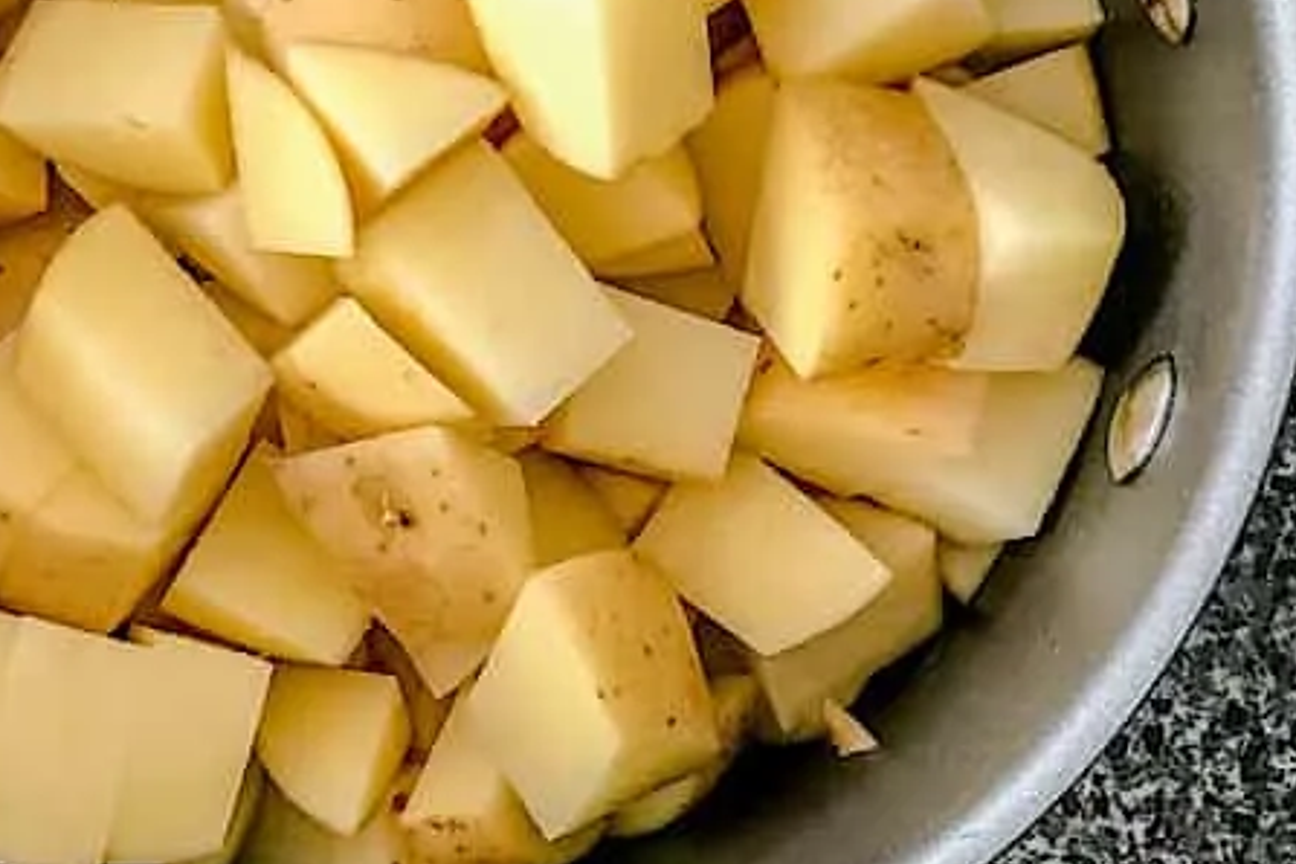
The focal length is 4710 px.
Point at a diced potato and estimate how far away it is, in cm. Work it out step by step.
Location: (140, 369)
Edge pixels: (73, 236), (207, 505)
Size in the image = √((207 - 73)² + (505 - 236)²) = 301 px
Actual size ≈ 3.0 cm
Depth = focal length × actual size / size in the image = 4710 × 3.0 / 301 = 46.9 cm
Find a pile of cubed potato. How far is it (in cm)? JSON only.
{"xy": [392, 172], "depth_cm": 46.8}
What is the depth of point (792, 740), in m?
0.498
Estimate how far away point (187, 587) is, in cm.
48.0
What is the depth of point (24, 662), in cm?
47.5
